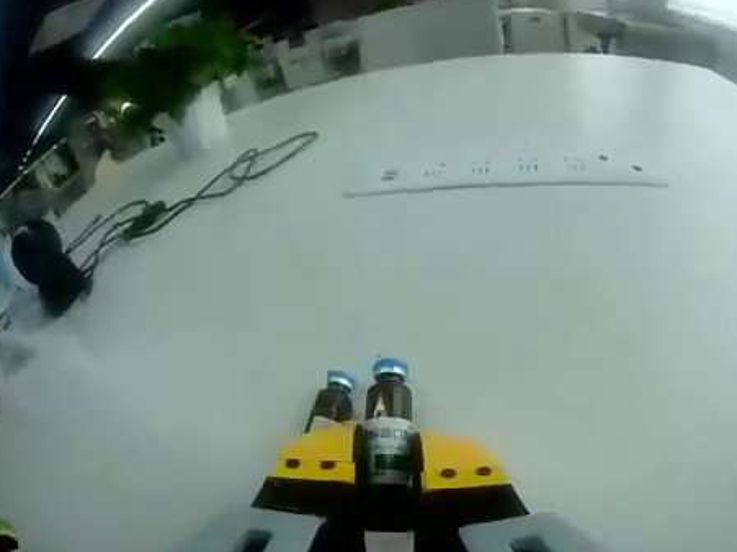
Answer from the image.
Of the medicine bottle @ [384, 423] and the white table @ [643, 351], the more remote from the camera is the white table.
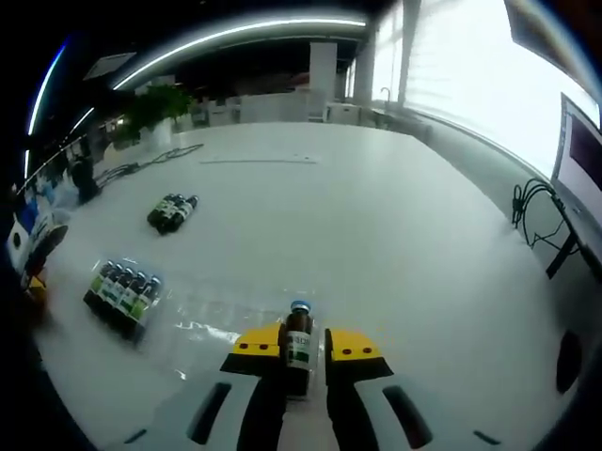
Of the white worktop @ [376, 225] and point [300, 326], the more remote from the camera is the white worktop @ [376, 225].
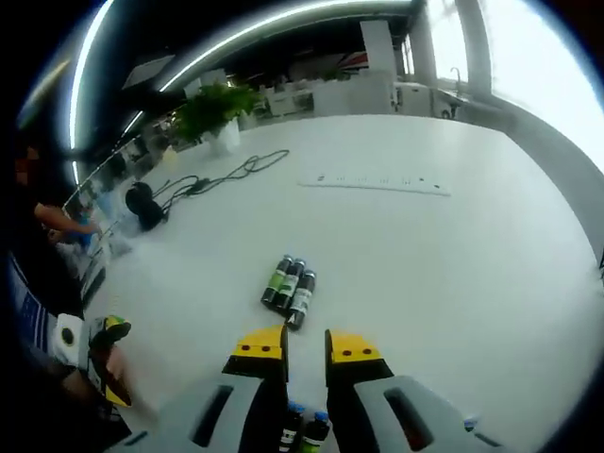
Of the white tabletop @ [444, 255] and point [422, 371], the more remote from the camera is the white tabletop @ [444, 255].
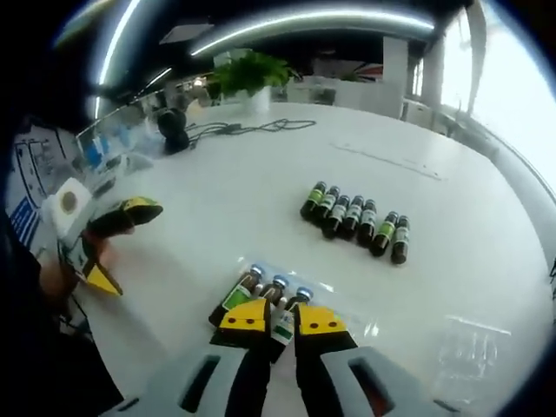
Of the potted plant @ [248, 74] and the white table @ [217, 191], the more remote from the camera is the potted plant.
